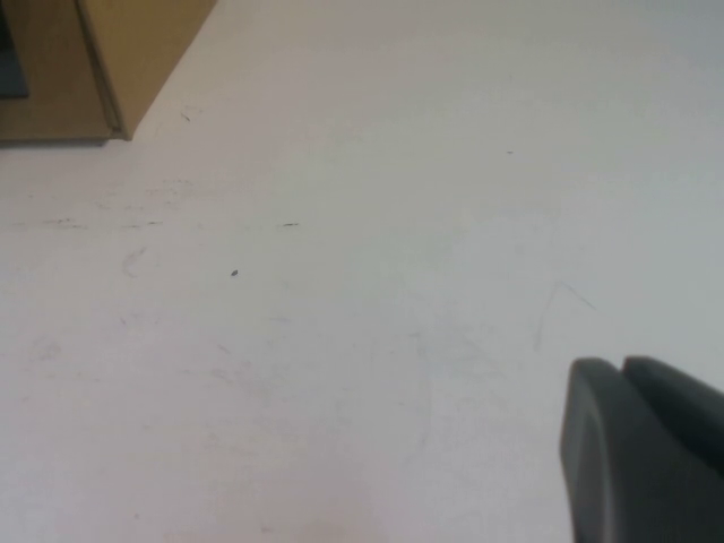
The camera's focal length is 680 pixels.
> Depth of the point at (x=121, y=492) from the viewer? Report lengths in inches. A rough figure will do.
11
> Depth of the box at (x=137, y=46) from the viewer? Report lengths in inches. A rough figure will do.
20
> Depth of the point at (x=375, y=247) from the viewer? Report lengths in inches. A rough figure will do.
15
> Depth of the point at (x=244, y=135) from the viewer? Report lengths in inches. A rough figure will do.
19
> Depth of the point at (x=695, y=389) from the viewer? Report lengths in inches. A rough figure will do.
4
